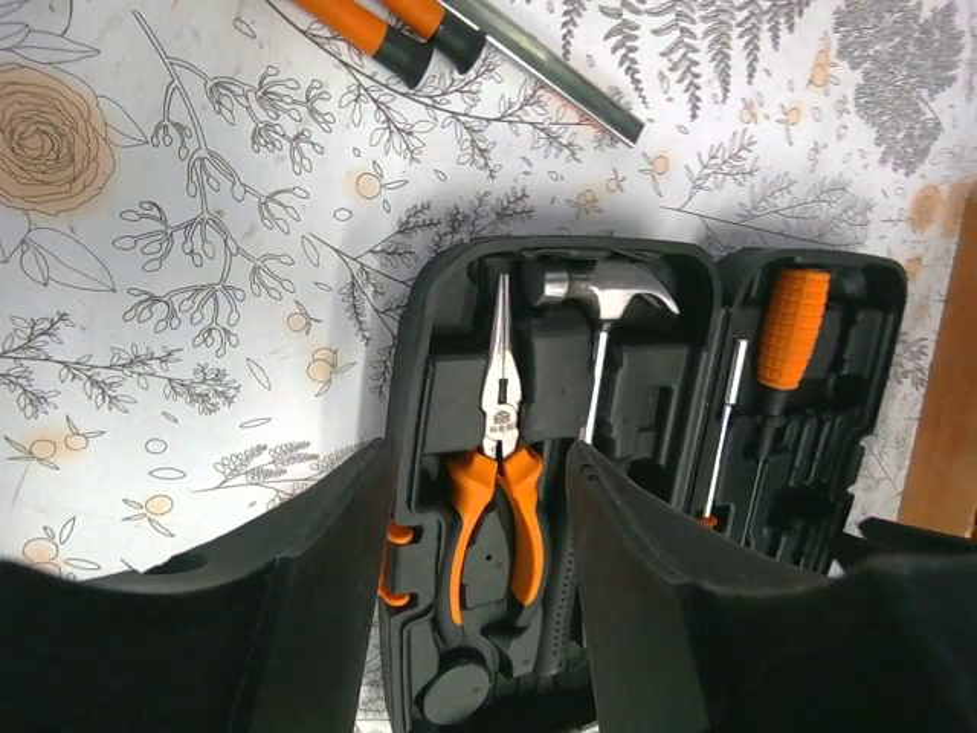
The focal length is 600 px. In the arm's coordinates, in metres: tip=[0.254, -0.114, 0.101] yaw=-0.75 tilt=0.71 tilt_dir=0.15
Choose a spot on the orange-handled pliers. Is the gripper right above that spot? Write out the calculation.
Orange-handled pliers: at (504, 461)
Spot straight below the gripper: (365, 351)
Error right in the image: about 0.047 m
Error up in the image: about -0.046 m
Image right, in the arm's axes = (cos(yaw), sin(yaw)) = (cos(-0.75), sin(-0.75)) = (0.732, -0.682)
Image up, in the arm's axes = (-sin(yaw), cos(yaw)) = (0.682, 0.732)
Move = error right * image right + error up * image up = 0.047 * (0.732, -0.682) + (-0.046) * (0.682, 0.732) = (0.003, -0.066) m
New position = tip + move = (0.254, -0.114) + (0.003, -0.066) = (0.257, -0.180) m
Distance to move = sqrt(0.003^2 + (-0.066)^2) = 0.066 m
Lined up (within 0.02 m)? 0.066 >= 0.02, so no
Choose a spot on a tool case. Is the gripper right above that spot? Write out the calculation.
Tool case: at (504, 668)
Spot straight below the gripper: (365, 351)
Error right in the image: about 0.053 m
Error up in the image: about -0.164 m
Image right, in the arm's axes = (cos(yaw), sin(yaw)) = (cos(-0.75), sin(-0.75)) = (0.732, -0.682)
Image up, in the arm's axes = (-sin(yaw), cos(yaw)) = (0.682, 0.732)
Move = error right * image right + error up * image up = 0.053 * (0.732, -0.682) + (-0.164) * (0.682, 0.732) = (-0.073, -0.156) m
New position = tip + move = (0.254, -0.114) + (-0.073, -0.156) = (0.181, -0.270) m
Distance to move = sqrt((-0.073)^2 + (-0.156)^2) = 0.172 m
Lined up (within 0.02 m)? 0.172 >= 0.02, so no
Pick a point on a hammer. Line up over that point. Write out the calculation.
Hammer: at (605, 286)
Spot straight below the gripper: (365, 351)
Error right in the image: about 0.088 m
Error up in the image: about 0.023 m
Image right, in the arm's axes = (cos(yaw), sin(yaw)) = (cos(-0.75), sin(-0.75)) = (0.732, -0.682)
Image up, in the arm's axes = (-sin(yaw), cos(yaw)) = (0.682, 0.732)
Move = error right * image right + error up * image up = 0.088 * (0.732, -0.682) + 0.023 * (0.682, 0.732) = (0.080, -0.043) m
New position = tip + move = (0.254, -0.114) + (0.080, -0.043) = (0.334, -0.157) m
Distance to move = sqrt(0.080^2 + (-0.043)^2) = 0.091 m
Lined up before moving (within 0.02 m)? 0.091 >= 0.02, so no
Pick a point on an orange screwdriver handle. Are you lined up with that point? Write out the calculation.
Orange screwdriver handle: at (796, 312)
Spot straight below the gripper: (365, 351)
Error right in the image: about 0.206 m
Error up in the image: about 0.000 m
Image right, in the arm's axes = (cos(yaw), sin(yaw)) = (cos(-0.75), sin(-0.75)) = (0.732, -0.682)
Image up, in the arm's axes = (-sin(yaw), cos(yaw)) = (0.682, 0.732)
Move = error right * image right + error up * image up = 0.206 * (0.732, -0.682) + 0.000 * (0.682, 0.732) = (0.151, -0.140) m
New position = tip + move = (0.254, -0.114) + (0.151, -0.140) = (0.405, -0.254) m
Distance to move = sqrt(0.151^2 + (-0.140)^2) = 0.206 m
Lined up (within 0.02 m)? 0.206 >= 0.02, so no
